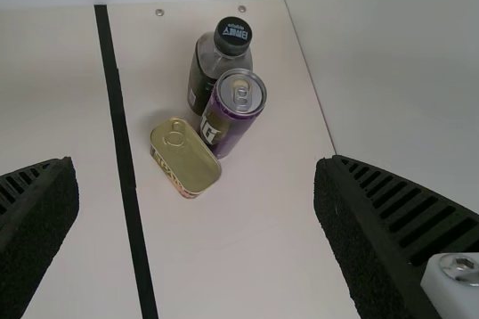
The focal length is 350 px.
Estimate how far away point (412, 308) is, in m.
0.058
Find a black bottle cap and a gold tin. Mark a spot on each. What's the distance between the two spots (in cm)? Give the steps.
Black bottle cap: pixel (233, 33), depth ≈ 37.0 cm
Gold tin: pixel (180, 152), depth ≈ 43.6 cm
Offset in the image plane ≈ 14.3 cm
Depth offset = 43.6 − 37.0 = 6.6 cm
Total distance = √(offset in the image plane² + depth offset²) = √(14.3² + 6.6²) = 15.7 cm
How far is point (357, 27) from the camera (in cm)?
46.3
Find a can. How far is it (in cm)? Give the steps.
Position in the image: (237, 100)
Edges: (211, 96), (249, 126)
Apparent size = √((249 − 211)² + (126 − 96)²) = 48 px
Real size ≈ 5.3 cm
Distance = focal length × real size ÷ apparent size = 350 × 5.3 ÷ 48 = 38.6 cm
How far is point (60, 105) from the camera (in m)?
0.472
